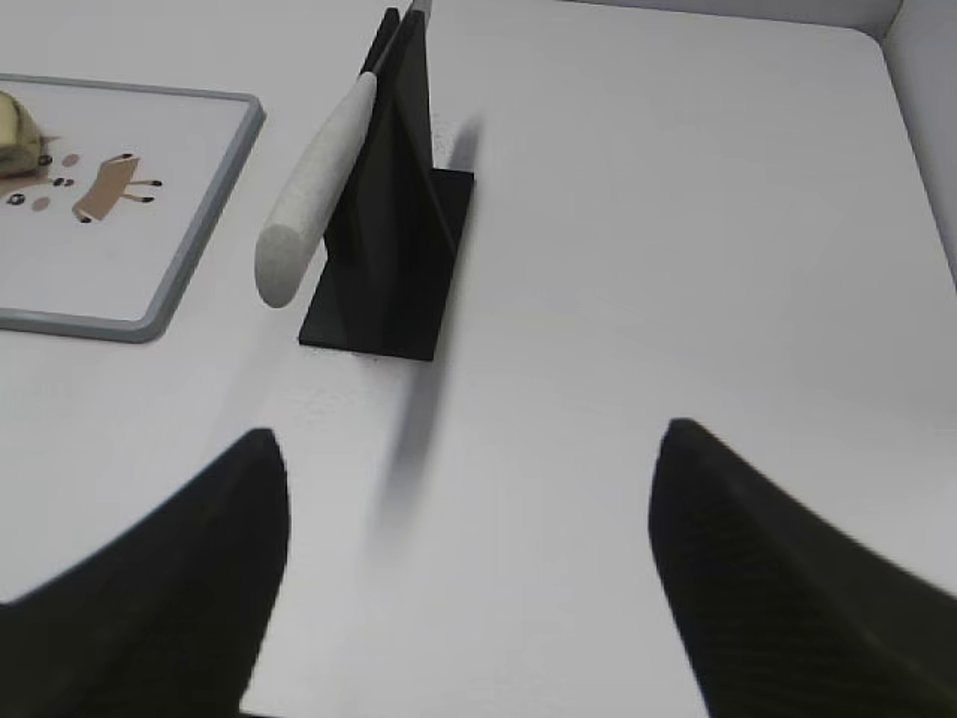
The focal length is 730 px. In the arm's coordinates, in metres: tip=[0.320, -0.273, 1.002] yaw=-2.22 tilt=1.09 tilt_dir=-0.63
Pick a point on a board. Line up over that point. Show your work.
Board: at (105, 231)
Where the gripper would land: below the picture
Gap right in the picture ~ -0.228 m
Gap up in the picture ~ 0.279 m
Picture right, in the arm's axes = (cos(yaw), sin(yaw)) = (cos(-2.22), sin(-2.22)) = (-0.605, -0.797)
Picture up, in the arm's axes = (-sin(yaw), cos(yaw)) = (0.797, -0.605)
Move = gap right * picture right + gap up * picture up = -0.228 * (-0.605, -0.797) + 0.279 * (0.797, -0.605) = (0.360, 0.013) m
Goal = tip + move = (0.320, -0.273) + (0.360, 0.013) = (0.680, -0.260) m
Length of the move = sqrt(0.360**2 + 0.013**2) = 0.360 m
Lined up already (within 0.02 m)? 0.360 >= 0.02, so no
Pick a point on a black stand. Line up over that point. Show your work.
Black stand: at (394, 232)
Where the gripper would land: below the picture
Gap right in the picture ~ -0.043 m
Gap up in the picture ~ 0.224 m
Picture right, in the arm's axes = (cos(yaw), sin(yaw)) = (cos(-2.22), sin(-2.22)) = (-0.605, -0.797)
Picture up, in the arm's axes = (-sin(yaw), cos(yaw)) = (0.797, -0.605)
Move = gap right * picture right + gap up * picture up = -0.043 * (-0.605, -0.797) + 0.224 * (0.797, -0.605) = (0.205, -0.101) m
Goal = tip + move = (0.320, -0.273) + (0.205, -0.101) = (0.525, -0.374) m
Length of the move = sqrt(0.205**2 + (-0.101)**2) = 0.229 m
Lined up already (within 0.02 m)? 0.229 >= 0.02, so no
